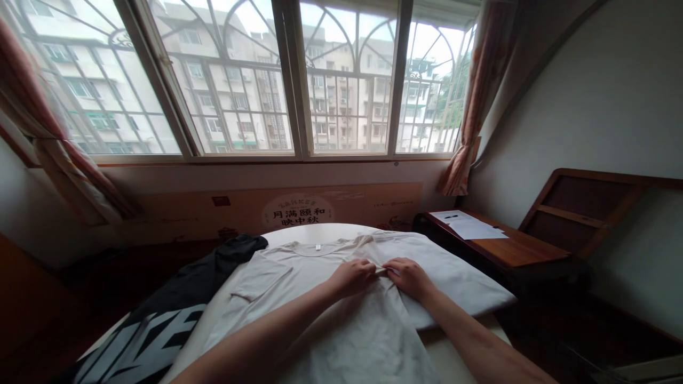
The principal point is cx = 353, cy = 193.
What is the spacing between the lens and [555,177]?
1.070 metres

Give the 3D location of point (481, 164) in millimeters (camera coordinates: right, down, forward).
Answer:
(1112, -328, 1478)

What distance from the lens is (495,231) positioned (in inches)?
44.67

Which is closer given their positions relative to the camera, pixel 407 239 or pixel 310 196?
pixel 407 239

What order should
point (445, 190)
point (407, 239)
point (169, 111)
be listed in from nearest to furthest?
point (407, 239), point (169, 111), point (445, 190)

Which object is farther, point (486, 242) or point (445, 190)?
point (445, 190)

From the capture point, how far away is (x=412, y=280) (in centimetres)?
39.1

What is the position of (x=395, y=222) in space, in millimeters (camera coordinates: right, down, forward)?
(438, 419, 1794)

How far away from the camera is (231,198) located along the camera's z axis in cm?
131.6

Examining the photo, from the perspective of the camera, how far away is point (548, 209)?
1.151 metres

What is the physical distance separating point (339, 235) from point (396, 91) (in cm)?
141.7

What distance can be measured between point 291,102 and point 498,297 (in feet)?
5.034

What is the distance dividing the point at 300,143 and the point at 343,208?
799mm

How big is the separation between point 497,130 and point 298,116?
5.015 ft

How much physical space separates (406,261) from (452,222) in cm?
105.2

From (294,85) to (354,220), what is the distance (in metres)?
1.451

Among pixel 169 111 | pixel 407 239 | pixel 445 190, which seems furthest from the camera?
pixel 445 190

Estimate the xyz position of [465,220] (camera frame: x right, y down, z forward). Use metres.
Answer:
(0.870, 0.291, 1.332)

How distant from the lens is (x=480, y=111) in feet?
4.407

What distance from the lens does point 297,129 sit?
121.1 cm

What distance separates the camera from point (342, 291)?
1.203 ft

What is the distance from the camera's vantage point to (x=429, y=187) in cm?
171.7

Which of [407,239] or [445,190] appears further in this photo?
[445,190]
